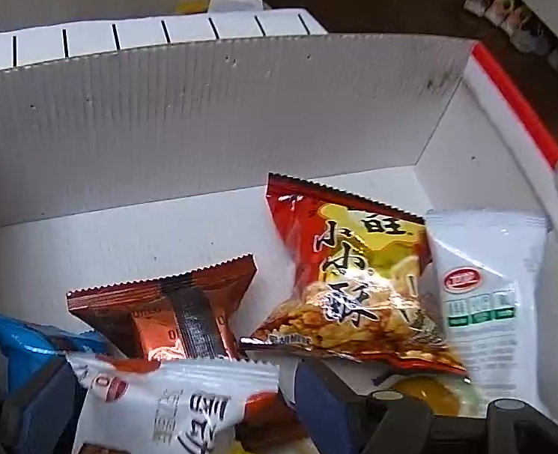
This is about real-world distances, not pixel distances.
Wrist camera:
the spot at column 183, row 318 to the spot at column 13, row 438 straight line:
132 mm
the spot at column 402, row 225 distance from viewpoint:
258 mm
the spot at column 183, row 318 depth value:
221 mm
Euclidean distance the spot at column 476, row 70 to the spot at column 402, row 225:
108 mm
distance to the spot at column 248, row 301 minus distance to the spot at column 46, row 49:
-79 mm
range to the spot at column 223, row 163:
306 mm
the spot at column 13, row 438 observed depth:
90 mm
